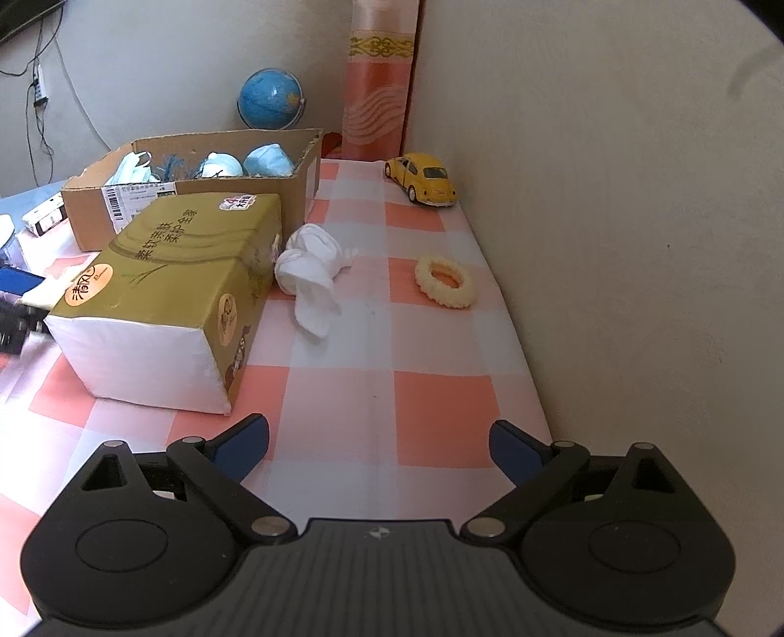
Query: Can I get the width of the cream scrunchie?
[a] 5.1 in
[b] 2.5 in
[c] 1.8 in
[d] 3.6 in
Result: [c] 1.8 in
Query: If you measured from the camera, would the yellow toy car or the cardboard box near column 99, row 211 be closer?
[a] the yellow toy car
[b] the cardboard box
Result: [b] the cardboard box
Query: hey which is further back, the globe or the cream scrunchie
[a] the globe
[b] the cream scrunchie
Result: [a] the globe
